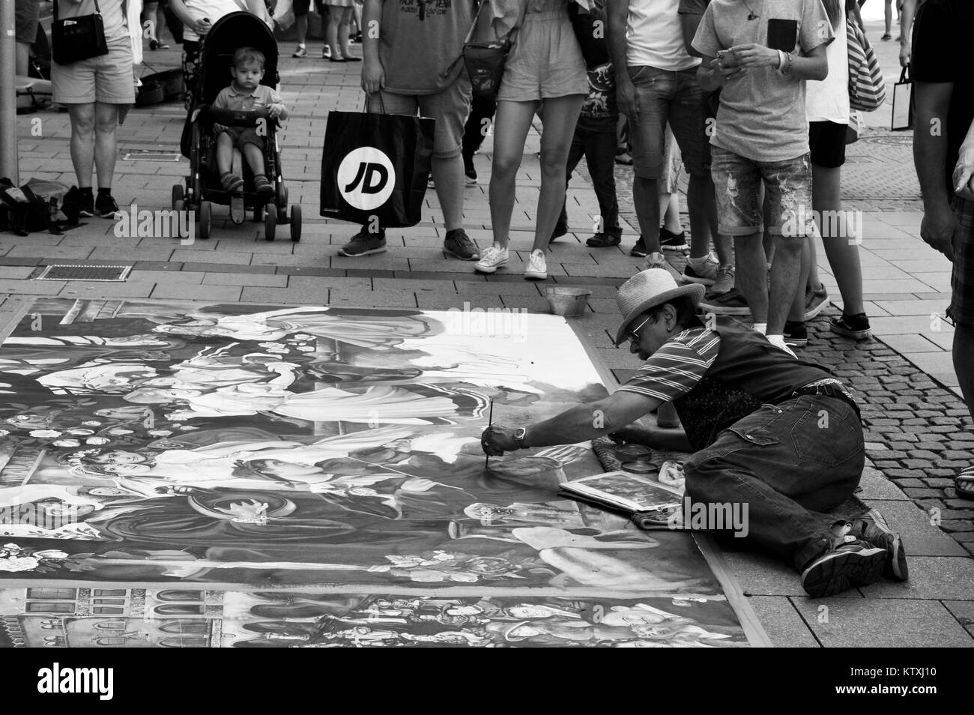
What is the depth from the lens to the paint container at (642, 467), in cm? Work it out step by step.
Edges: (621, 466), (659, 468)
Real size parallel to the image plane ≈ 12.5 cm
Size in the image = √((659 - 621)² + (468 - 466)²) = 38 px
Focal length ≈ 1240 px
Distance = focal length · real size / size in the image = 1240 · 12.5 / 38 = 407.9 cm
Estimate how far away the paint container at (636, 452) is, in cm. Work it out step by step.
Edges: (614, 453), (652, 453)
Real size parallel to the image plane ≈ 12.5 cm
Size in the image = 652 - 614 = 38 px
Distance = focal length · real size / size in the image = 1240 · 12.5 / 38 = 407.9 cm
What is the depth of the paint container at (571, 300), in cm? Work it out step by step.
Edges: (546, 294), (590, 294)
Real size parallel to the image plane ≈ 20.7 cm
Size in the image = 590 - 546 = 44 px
Distance = focal length · real size / size in the image = 1240 · 20.7 / 44 = 583.4 cm
